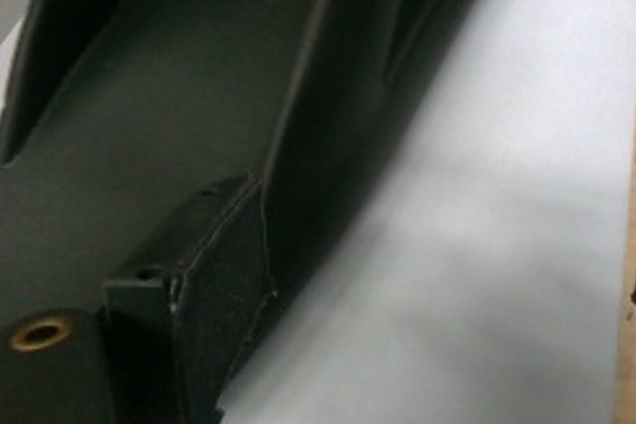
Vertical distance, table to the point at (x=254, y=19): 2.0 cm
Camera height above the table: 14.7 cm
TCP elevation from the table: 4.4 cm
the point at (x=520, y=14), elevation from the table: 0.0 cm
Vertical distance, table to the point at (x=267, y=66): 1.9 cm
